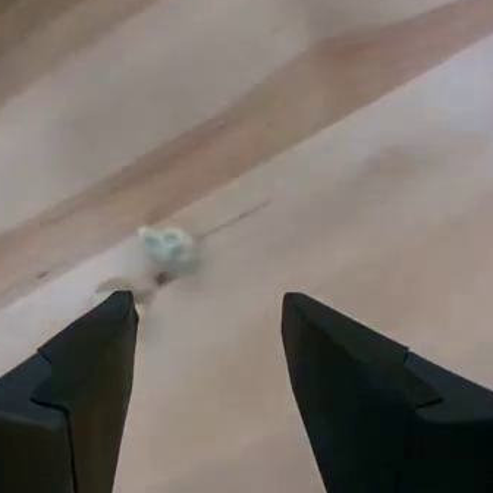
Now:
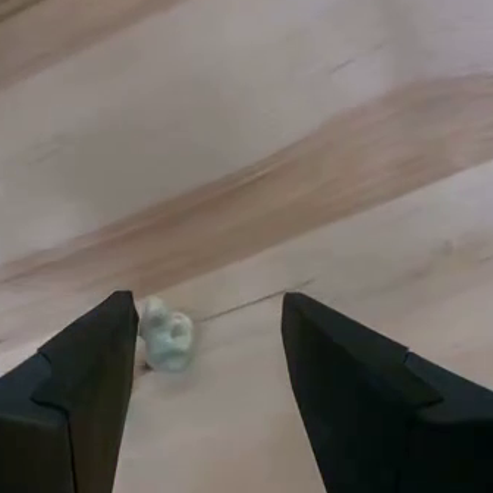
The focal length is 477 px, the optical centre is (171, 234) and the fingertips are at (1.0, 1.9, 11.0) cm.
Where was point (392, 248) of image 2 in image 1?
[333, 165]
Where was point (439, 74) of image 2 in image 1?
[343, 31]
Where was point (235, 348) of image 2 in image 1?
[229, 256]
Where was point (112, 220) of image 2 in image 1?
[121, 166]
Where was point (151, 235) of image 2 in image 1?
[154, 175]
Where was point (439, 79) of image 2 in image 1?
[343, 35]
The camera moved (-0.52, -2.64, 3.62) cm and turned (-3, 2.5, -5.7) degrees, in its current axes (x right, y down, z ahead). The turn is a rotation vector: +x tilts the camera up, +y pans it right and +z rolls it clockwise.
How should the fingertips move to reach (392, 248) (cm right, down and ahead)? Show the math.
Same point in image 1: (333, 165)
Lens distortion: small
With the camera's turn undone = (333, 165) rotated by (3, -2.5, 5.7) degrees = (319, 156)
Disparity in y = 156 − 248 = -92 px
Pixels from centre = 156 − 234 = -78 px
Depth = (focal length × move down − pixels from centre × move ahead) ÷ disparity = (477 × (-2.64) − (-78) × 3.62) ÷ (-92) = (-1259.28 − (-282.36)) ÷ (-92) = -976.92 ÷ (-92) = 10.6 cm
Right of the camera = (x − centre x) × depth ÷ focal length = (392 − 171) × 10.6 ÷ 477 = 4.9 cm
Down from the camera = (y − centre y) × depth ÷ focal length = (248 − 234) × 10.6 ÷ 477 = 0.3 cm
Offset = (right, down, depth) − fingertips = (4.9, 0.3, 10.6) − (1.0, 1.9, 11.0) = (3.9, -1.6, -0.4) cm
If I closed now, would that point be between the fingertips? maybe
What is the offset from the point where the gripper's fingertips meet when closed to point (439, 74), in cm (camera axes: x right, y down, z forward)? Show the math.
Same point in image 1: (343, 31)
Lens distortion: small
With the camera's turn undone = (343, 31) rotated by (3, -2.5, 5.7) degrees = (344, 22)
Disparity in x = 344 − 439 = -95 px
Pixels from centre = 344 − 171 = 173 px
Depth = (focal length × move right − pixels from centre × move ahead) ÷ disparity = (477 × (-0.52) − 173 × 3.62) ÷ (-95) = (-248.04 − 626.26) ÷ (-95) = -874.3 ÷ (-95) = 9.2 cm
Right of the camera = (x − centre x) × depth ÷ focal length = (439 − 171) × 9.2 ÷ 477 = 5.2 cm
Down from the camera = (y − centre y) × depth ÷ focal length = (74 − 234) × 9.2 ÷ 477 = -3.1 cm
Offset = (right, down, depth) − fingertips = (5.2, -3.1, 9.2) − (1.0, 1.9, 11.0) = (4.2, -5.0, -1.8) cm
If I closed now, would that point be between the fingertips? no
